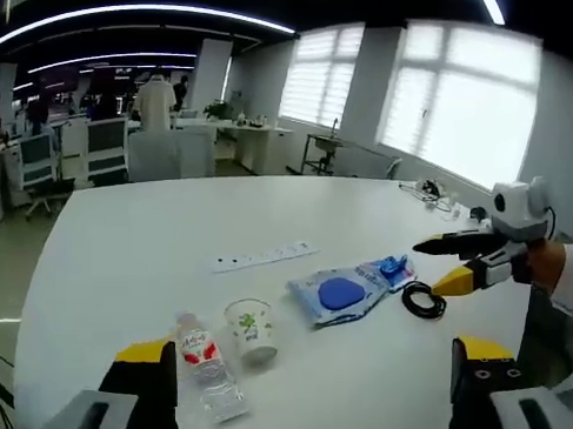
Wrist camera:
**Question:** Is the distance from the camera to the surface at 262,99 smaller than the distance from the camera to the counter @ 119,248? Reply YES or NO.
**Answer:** NO

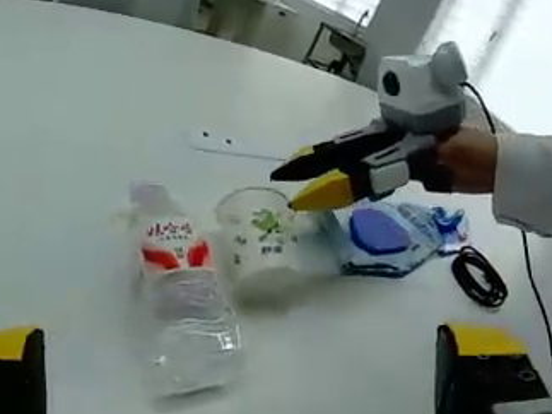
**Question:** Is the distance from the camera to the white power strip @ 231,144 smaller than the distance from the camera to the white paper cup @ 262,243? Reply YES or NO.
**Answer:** NO

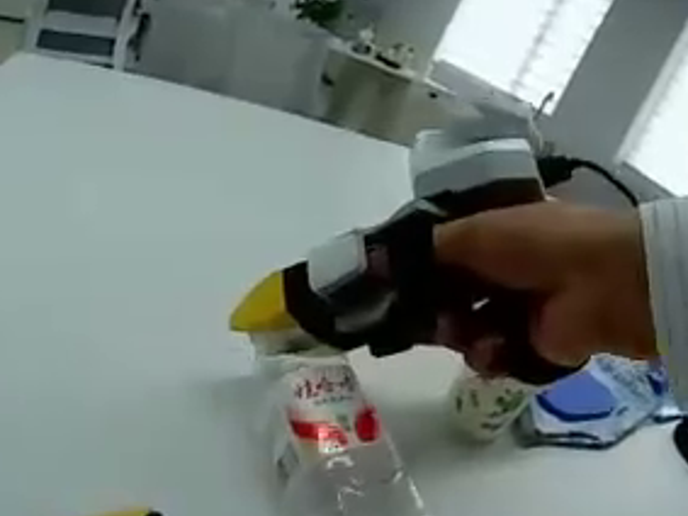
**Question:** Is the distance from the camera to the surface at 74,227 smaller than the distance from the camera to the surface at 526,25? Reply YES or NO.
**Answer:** YES

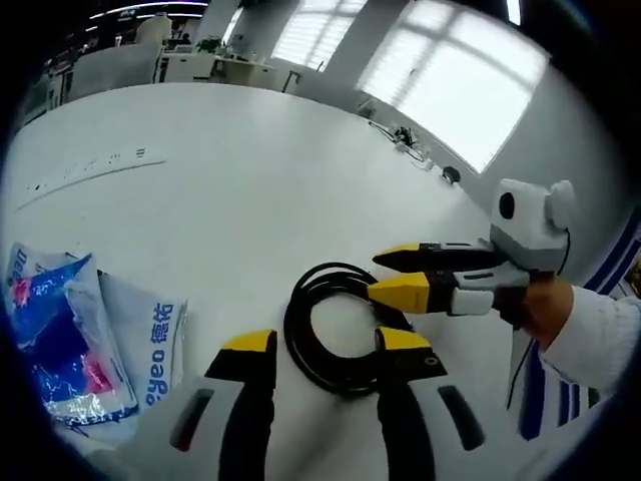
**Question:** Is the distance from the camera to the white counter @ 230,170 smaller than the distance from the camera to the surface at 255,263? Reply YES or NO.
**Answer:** NO

